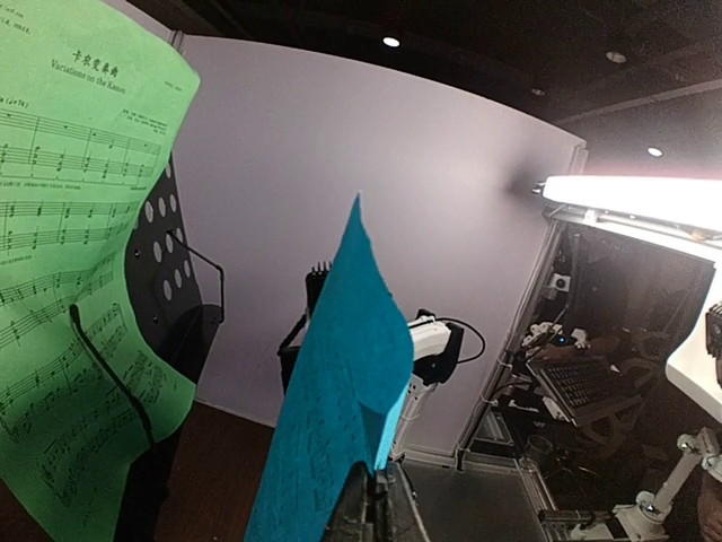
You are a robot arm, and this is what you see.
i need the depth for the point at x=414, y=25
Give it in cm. 323.9cm
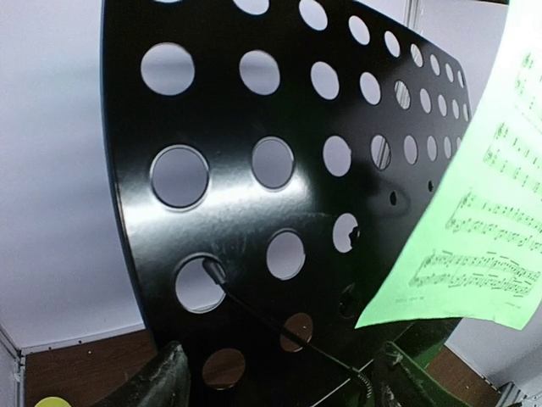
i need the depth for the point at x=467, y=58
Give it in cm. 54.4cm
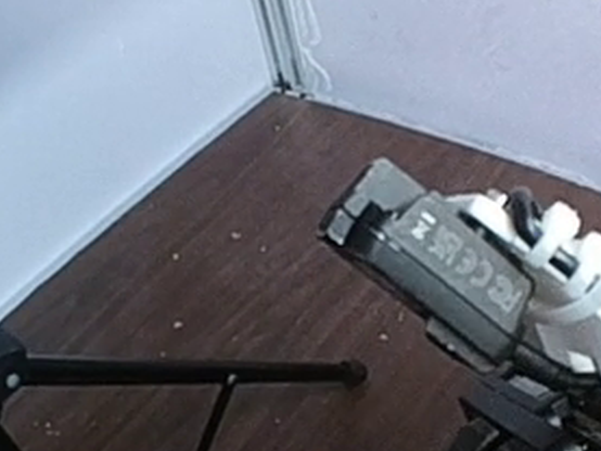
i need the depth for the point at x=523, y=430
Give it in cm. 18.2cm
